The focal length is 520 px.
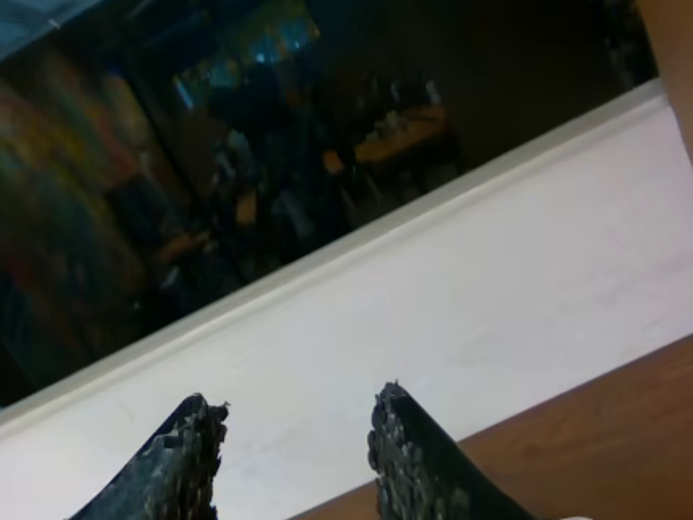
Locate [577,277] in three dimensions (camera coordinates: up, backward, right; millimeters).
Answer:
(-25, -809, 338)

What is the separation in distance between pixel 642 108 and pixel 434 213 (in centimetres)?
31.1

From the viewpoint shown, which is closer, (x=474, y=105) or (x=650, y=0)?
(x=650, y=0)

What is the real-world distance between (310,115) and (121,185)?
13.01 inches

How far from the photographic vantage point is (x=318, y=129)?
0.84 m

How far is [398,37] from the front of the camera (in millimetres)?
810

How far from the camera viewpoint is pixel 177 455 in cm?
7.5

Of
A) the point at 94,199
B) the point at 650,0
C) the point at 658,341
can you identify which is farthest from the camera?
the point at 658,341

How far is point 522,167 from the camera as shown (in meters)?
0.74

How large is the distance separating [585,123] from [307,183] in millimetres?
415

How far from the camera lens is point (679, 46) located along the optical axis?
2.235ft

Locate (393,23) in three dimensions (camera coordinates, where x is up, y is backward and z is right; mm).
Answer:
(366, -802, 71)

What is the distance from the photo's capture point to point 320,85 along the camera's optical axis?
0.82 metres

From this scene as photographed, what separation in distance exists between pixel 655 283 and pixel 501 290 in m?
0.24

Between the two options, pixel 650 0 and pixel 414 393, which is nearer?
pixel 650 0

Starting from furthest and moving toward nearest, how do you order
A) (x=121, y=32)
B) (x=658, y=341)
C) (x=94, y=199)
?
(x=658, y=341), (x=94, y=199), (x=121, y=32)

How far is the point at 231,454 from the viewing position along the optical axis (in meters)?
0.80

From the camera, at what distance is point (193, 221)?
846 mm

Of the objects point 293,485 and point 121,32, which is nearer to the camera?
point 121,32

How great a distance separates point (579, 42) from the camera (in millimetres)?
772

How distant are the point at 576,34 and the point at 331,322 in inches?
21.26

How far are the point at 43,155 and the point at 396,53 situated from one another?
0.59 meters

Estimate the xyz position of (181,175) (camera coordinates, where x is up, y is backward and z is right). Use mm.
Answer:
(139, -820, -271)
